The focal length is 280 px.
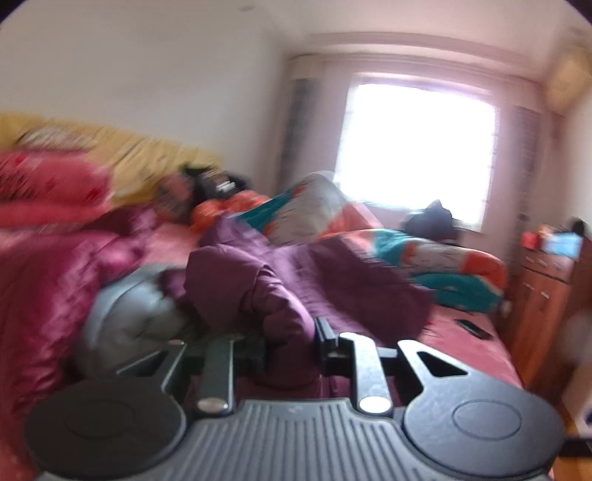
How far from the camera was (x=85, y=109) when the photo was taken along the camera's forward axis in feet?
3.45

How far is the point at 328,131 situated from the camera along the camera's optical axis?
2357 millimetres

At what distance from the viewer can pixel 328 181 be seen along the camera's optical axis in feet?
4.18

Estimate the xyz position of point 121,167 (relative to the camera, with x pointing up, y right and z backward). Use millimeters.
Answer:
(538, -1027, -1334)

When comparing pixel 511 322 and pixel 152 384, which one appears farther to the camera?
pixel 511 322

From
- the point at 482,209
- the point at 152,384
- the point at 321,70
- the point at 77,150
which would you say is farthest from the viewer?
the point at 321,70

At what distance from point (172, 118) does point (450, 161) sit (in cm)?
216.7

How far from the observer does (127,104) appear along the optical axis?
4.192ft

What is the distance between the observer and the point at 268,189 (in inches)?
101.28

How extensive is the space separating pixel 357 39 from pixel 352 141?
1.02 meters

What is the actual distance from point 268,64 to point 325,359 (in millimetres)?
2786

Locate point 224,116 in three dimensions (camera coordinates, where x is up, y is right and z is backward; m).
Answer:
(1.146, -0.579, -1.971)

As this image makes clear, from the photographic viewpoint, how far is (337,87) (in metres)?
2.28

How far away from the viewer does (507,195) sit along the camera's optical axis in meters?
1.70

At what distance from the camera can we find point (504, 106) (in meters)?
1.57

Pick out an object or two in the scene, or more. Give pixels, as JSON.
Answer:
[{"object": "purple coat", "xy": [273, 296]}, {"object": "red coat", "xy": [44, 281]}]

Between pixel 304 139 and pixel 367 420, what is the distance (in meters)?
2.67

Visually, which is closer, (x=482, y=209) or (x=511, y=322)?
(x=511, y=322)
